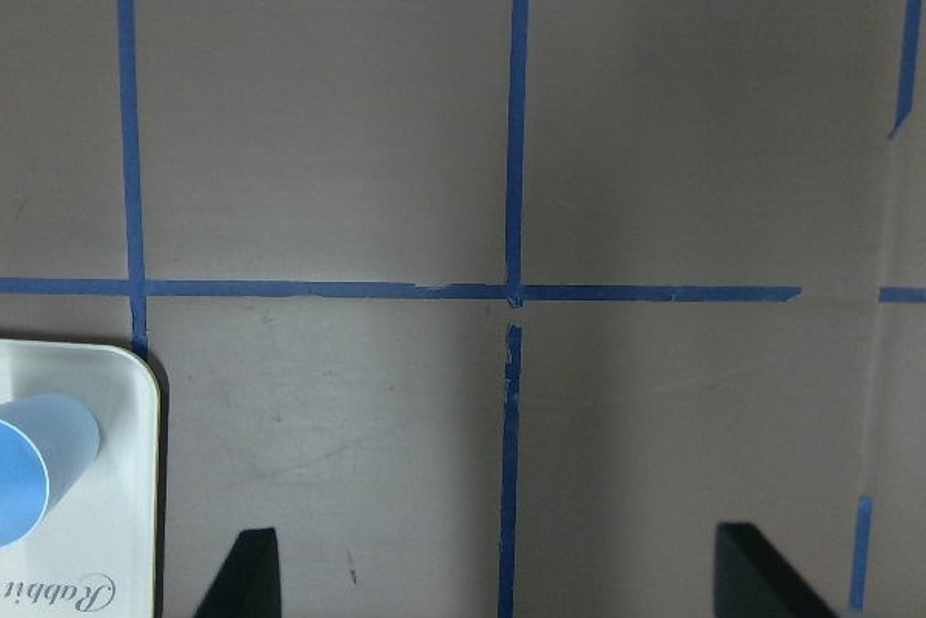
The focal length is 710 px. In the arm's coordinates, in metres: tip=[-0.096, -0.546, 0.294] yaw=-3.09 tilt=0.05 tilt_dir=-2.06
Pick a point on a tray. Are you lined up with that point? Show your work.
Tray: at (68, 589)
Going straight down, the gripper lands at: (449, 338)
Error right in the image ≈ -0.259 m
Error up in the image ≈ -0.163 m
Image right, in the arm's axes = (cos(yaw), sin(yaw)) = (cos(-3.09), sin(-3.09)) = (-0.999, -0.052)
Image up, in the arm's axes = (-sin(yaw), cos(yaw)) = (0.052, -0.999)
Move = error right * image right + error up * image up = -0.259 * (-0.999, -0.052) + (-0.163) * (0.052, -0.999) = (0.250, 0.176) m
Target = tip + move = (-0.096, -0.546) + (0.250, 0.176) = (0.154, -0.370) m
Length of the move = sqrt(0.250^2 + 0.176^2) = 0.306 m
Lined up (within 0.02 m)? 0.306 >= 0.02, so no
